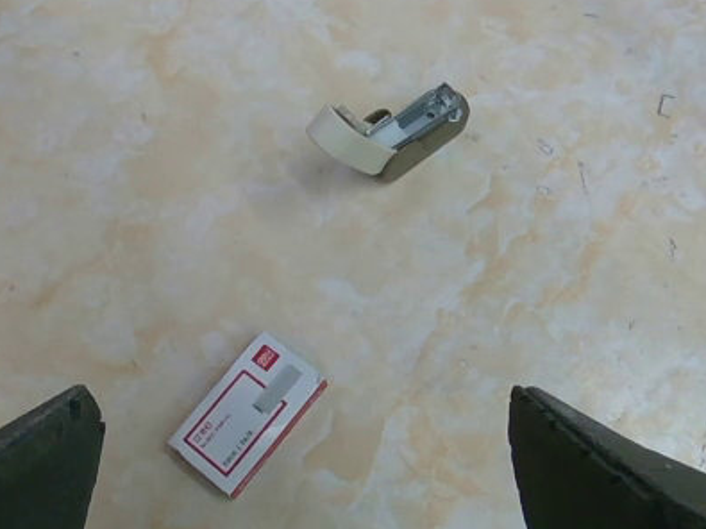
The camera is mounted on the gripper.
**Question:** How far off is the surface at (115, 186) from whoever took this picture?
A. 212 millimetres
B. 365 millimetres
**Answer:** B. 365 millimetres

**Question:** the depth at the surface at (653, 363)?
A. 193 millimetres
B. 582 millimetres
C. 335 millimetres
**Answer:** C. 335 millimetres

**Question:** How far is the surface at (322, 74) from me, looking through this camera?
A. 394 millimetres
B. 169 millimetres
C. 258 millimetres
D. 602 millimetres
**Answer:** A. 394 millimetres

**Question:** Let me know the depth of the surface at (353, 109).
A. 222 millimetres
B. 386 millimetres
**Answer:** B. 386 millimetres

**Question:** Estimate the true distance between the surface at (653, 363) and the surface at (70, 2).
A. 375 millimetres
B. 231 millimetres
**Answer:** A. 375 millimetres

**Question:** Determine whether the surface at (429, 197) is positioned at a distance of less than 640 millimetres from the camera.
A. Yes
B. No
**Answer:** A. Yes

**Question:** How far off is the surface at (70, 2) from whoever took this picture?
A. 643 millimetres
B. 411 millimetres
**Answer:** B. 411 millimetres

**Question:** Give me the range from the camera to the surface at (231, 106).
A. 385 millimetres
B. 577 millimetres
**Answer:** A. 385 millimetres

